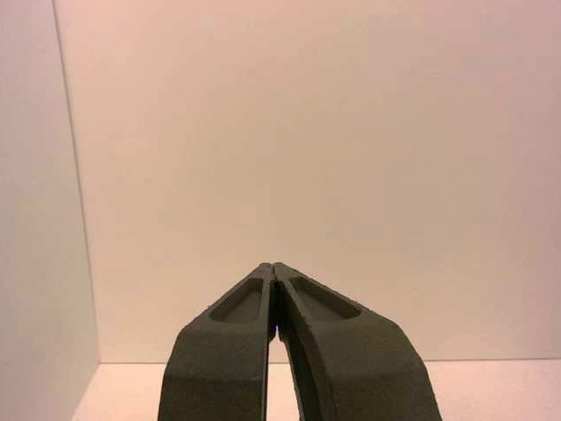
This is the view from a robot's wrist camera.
Compare the depth of point (189, 386) and point (145, 77); which is closer to the camera?
Point (189, 386).
Compare the depth of point (247, 47) and point (117, 267); which is closer to the camera?
Point (247, 47).
If I'm looking through this camera, how far away is point (336, 210)? Roughly is fine.
0.51 meters.
What's the distance from my viewpoint to point (443, 235)? Roughly is fine.
0.54 meters.
